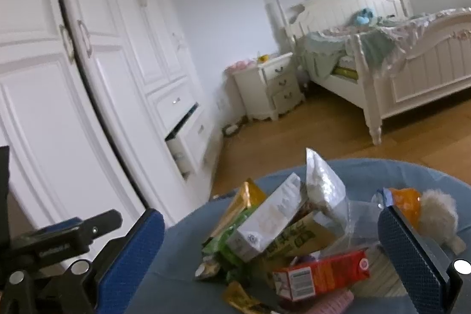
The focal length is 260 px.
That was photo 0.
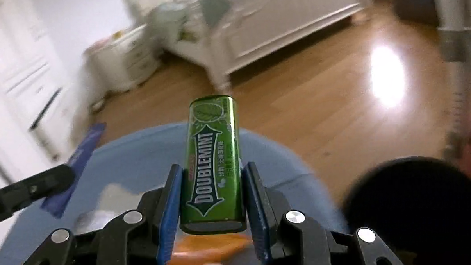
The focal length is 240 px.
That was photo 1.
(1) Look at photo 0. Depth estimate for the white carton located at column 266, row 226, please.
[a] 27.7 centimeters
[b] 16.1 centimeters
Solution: a
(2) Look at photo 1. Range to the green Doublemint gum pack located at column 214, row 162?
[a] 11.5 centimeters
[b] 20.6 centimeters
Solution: a
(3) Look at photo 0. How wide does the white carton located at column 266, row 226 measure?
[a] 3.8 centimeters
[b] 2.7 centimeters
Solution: a
